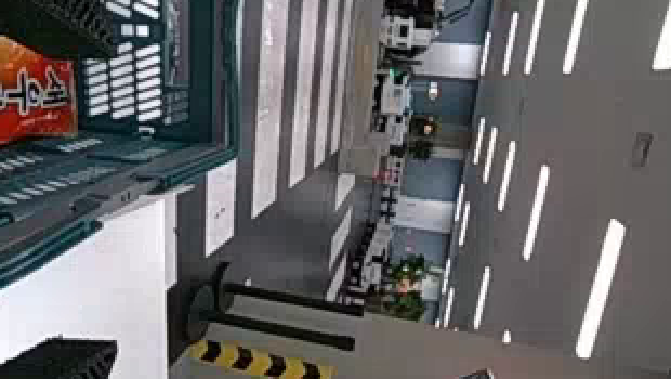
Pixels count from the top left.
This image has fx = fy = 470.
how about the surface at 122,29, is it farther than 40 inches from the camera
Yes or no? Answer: No
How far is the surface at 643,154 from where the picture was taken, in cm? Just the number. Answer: 367.9
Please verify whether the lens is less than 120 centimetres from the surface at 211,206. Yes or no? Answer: No
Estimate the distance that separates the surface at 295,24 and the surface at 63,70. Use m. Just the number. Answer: 3.523
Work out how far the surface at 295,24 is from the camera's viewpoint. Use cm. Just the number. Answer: 365.4
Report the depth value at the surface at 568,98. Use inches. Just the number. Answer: 227.1
